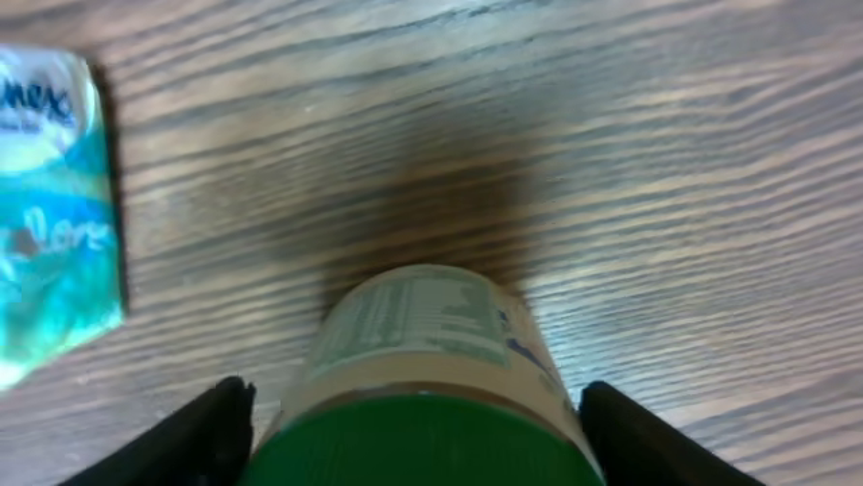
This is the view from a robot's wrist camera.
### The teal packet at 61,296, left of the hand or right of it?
left

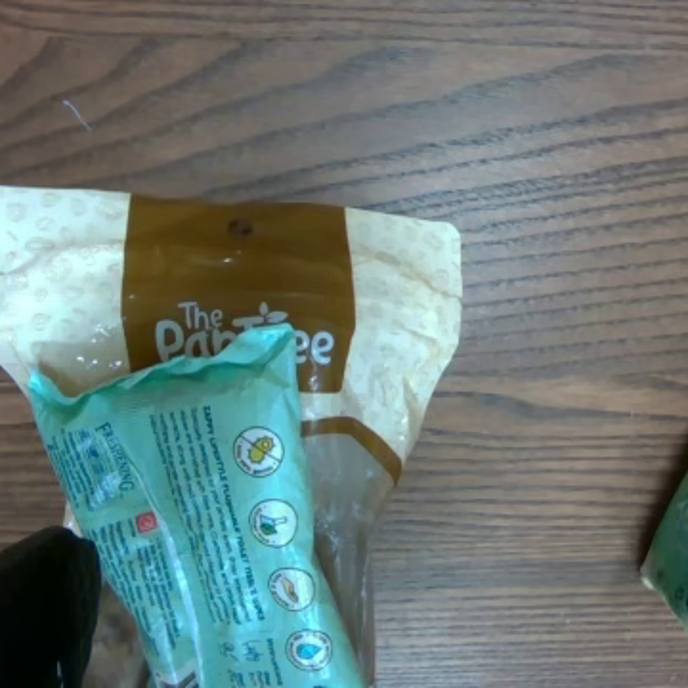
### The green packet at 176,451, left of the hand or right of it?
left

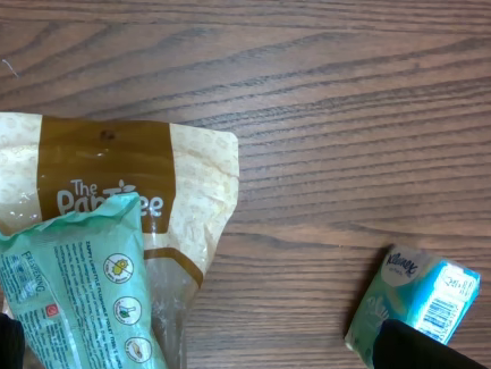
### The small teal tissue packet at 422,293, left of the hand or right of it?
right

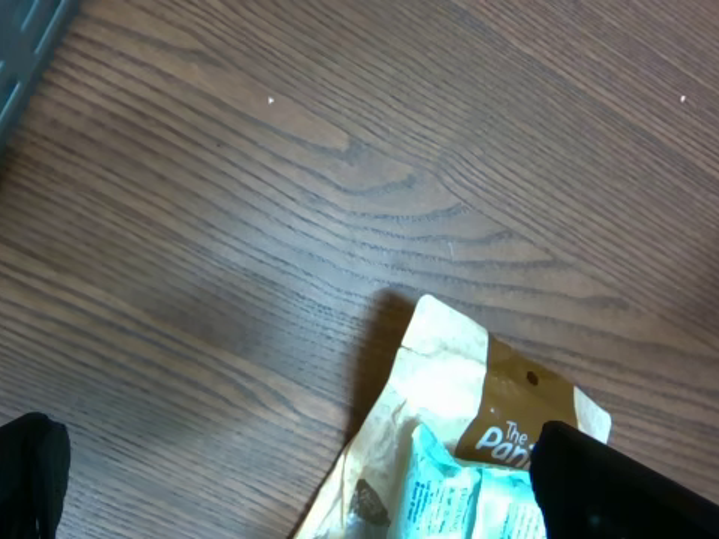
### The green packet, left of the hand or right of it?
right

